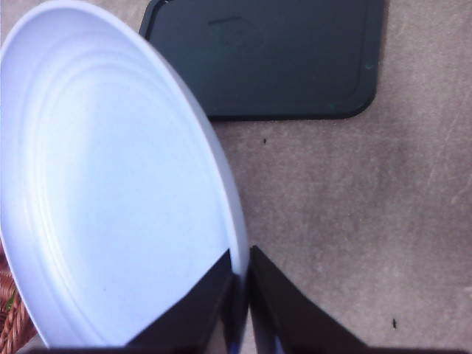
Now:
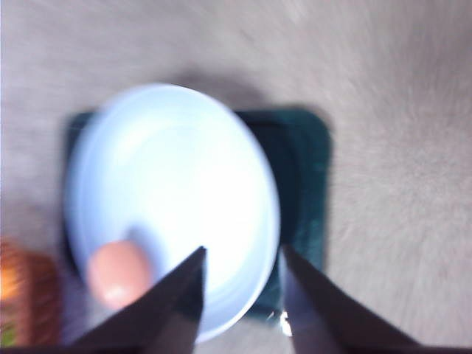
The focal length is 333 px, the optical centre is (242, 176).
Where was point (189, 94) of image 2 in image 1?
out of view
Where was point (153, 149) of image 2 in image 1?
out of view
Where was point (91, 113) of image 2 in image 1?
out of view
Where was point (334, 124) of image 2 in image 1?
out of view
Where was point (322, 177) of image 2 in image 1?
out of view
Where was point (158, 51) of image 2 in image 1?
out of view
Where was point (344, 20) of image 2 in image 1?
out of view
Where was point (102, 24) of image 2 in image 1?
out of view
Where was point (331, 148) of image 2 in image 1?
out of view
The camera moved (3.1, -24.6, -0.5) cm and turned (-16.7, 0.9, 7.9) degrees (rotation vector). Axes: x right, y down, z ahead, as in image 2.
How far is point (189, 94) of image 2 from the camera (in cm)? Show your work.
Same point in image 1: out of view, so can't triangulate
Estimated depth ≈ 23.3 cm
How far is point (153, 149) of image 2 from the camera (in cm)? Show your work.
Same point in image 1: out of view, so can't triangulate
Estimated depth ≈ 27.7 cm
